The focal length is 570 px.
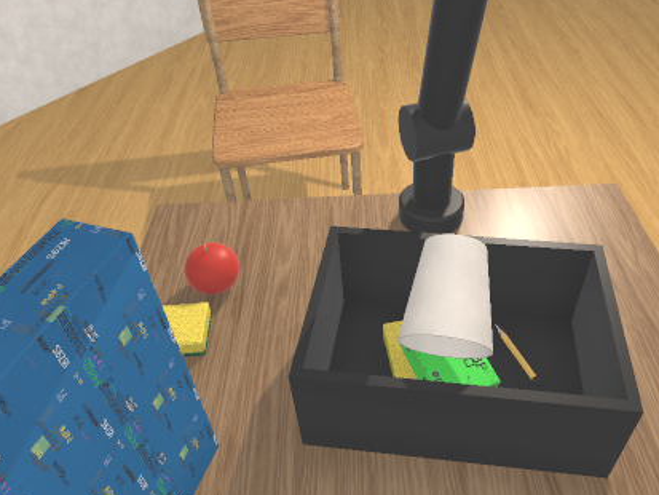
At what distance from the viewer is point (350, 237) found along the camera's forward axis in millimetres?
642

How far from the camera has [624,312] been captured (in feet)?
2.22

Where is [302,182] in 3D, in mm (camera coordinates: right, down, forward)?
(-105, -258, 2273)

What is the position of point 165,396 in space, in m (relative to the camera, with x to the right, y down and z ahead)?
(-0.132, 0.120, 0.481)

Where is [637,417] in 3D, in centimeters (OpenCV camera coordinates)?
(25.7, 14.2, 46.1)

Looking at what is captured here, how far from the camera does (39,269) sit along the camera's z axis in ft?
1.24

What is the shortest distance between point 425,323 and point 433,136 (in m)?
0.28

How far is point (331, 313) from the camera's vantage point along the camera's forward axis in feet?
2.10

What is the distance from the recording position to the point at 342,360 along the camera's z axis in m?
0.66

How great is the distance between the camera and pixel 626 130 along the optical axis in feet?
7.83

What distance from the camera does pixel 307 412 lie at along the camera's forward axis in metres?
0.55

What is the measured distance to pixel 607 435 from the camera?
1.597 feet

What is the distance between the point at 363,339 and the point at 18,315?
400 millimetres

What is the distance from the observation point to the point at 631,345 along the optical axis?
0.64 meters

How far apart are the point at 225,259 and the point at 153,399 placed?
275 mm

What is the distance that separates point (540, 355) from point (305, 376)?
0.29 m
